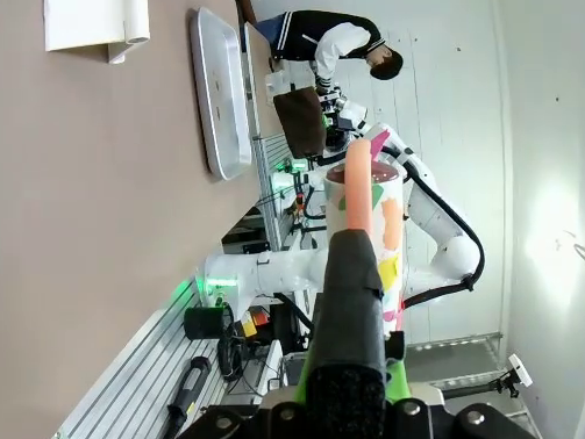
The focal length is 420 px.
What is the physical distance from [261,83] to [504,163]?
103.29 inches

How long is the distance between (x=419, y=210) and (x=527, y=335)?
322.0 centimetres

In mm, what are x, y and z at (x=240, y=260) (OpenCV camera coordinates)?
(-140, 110, 1116)

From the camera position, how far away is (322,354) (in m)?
0.10

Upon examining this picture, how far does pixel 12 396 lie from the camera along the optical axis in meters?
0.27

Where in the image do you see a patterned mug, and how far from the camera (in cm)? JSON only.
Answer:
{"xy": [365, 213], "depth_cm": 17.6}

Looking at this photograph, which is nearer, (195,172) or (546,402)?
(195,172)

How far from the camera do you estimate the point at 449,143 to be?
3.75 meters

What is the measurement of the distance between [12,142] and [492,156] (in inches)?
159.28

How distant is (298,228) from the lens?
294.1 cm

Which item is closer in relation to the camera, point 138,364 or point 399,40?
point 138,364

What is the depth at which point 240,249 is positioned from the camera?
7.941 ft

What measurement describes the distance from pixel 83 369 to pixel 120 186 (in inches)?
8.84

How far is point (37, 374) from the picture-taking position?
30.4 cm

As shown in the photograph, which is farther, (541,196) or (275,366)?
(541,196)

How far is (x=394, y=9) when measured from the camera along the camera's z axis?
11.615 ft

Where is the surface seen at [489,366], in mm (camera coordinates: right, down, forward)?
(2036, 1542, 3891)

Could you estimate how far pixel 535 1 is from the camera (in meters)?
2.55
